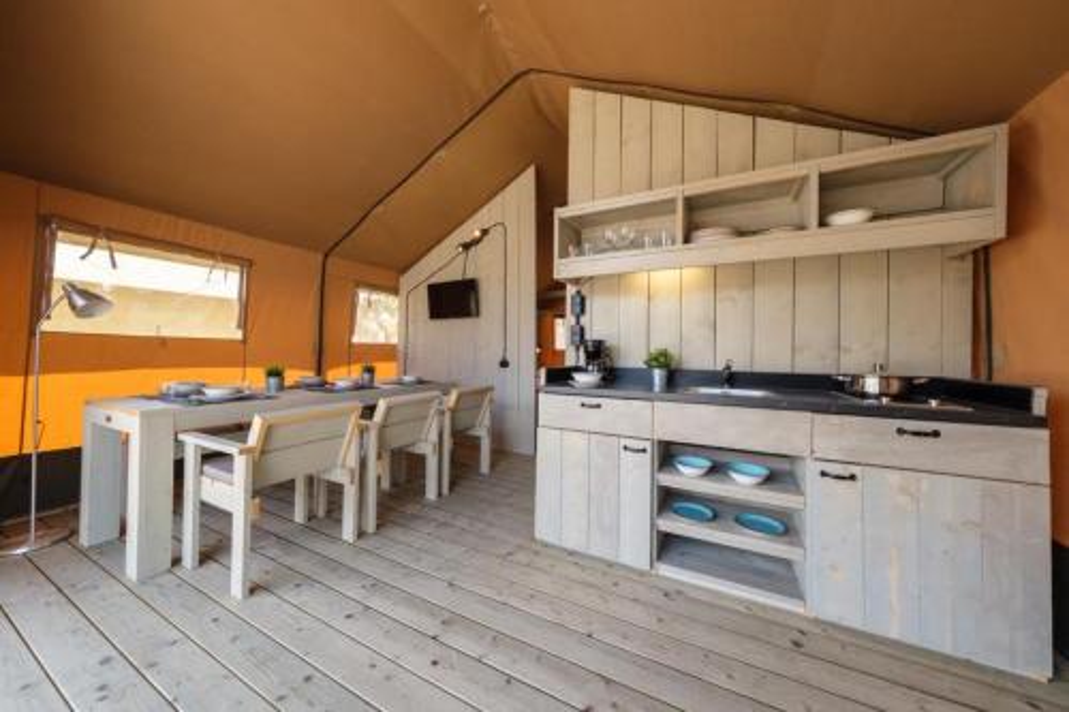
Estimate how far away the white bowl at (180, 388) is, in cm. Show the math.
Endpoints: (161, 387), (204, 387)
Real size ≈ 24.1 cm
Size in pixels = 204 − 161 = 43 px
Focal length ≈ 390 px
Depth = focal length × real size / size in pixels = 390 × 24.1 / 43 = 218.6 cm
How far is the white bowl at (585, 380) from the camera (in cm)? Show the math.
Endpoints: (571, 379), (602, 379)
Real size ≈ 17.4 cm
Size in pixels = 602 − 571 = 31 px
Depth = focal length × real size / size in pixels = 390 × 17.4 / 31 = 218.9 cm
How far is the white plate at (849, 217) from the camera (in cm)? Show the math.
Endpoints: (824, 220), (874, 213)
Real size ≈ 22.9 cm
Size in pixels = √((874 − 824)² + (220 − 213)²) = 50 px
Depth = focal length × real size / size in pixels = 390 × 22.9 / 50 = 178.6 cm
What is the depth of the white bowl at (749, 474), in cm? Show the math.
Endpoints: (727, 470), (769, 476)
Real size ≈ 19.6 cm
Size in pixels = √((769 − 727)² + (476 − 470)²) = 42 px
Depth = focal length × real size / size in pixels = 390 × 19.6 / 42 = 182.0 cm
